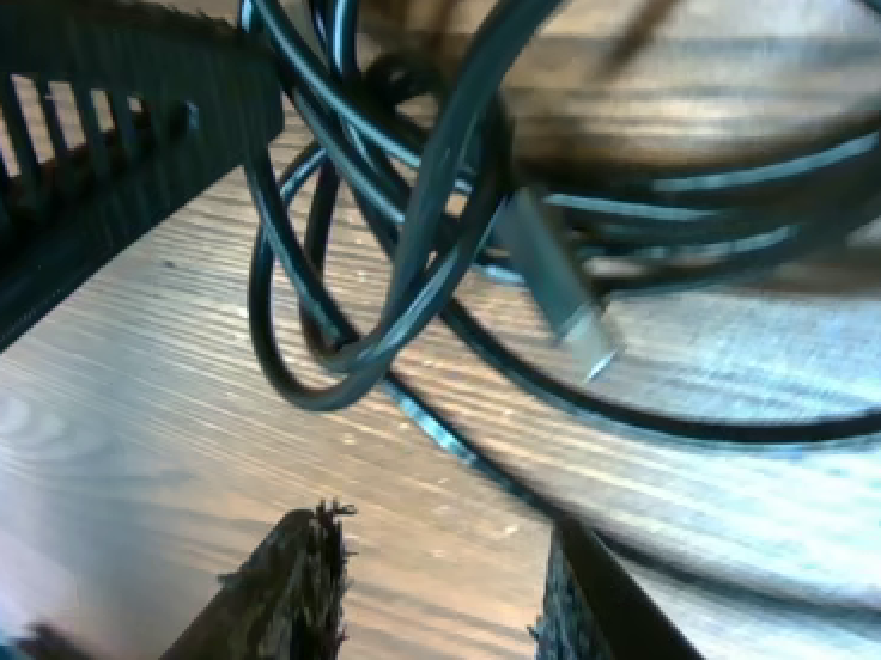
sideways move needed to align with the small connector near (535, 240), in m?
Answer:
right by 0.014
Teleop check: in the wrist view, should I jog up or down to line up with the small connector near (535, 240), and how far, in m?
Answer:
up by 0.020
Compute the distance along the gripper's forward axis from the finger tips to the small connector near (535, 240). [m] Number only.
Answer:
0.053
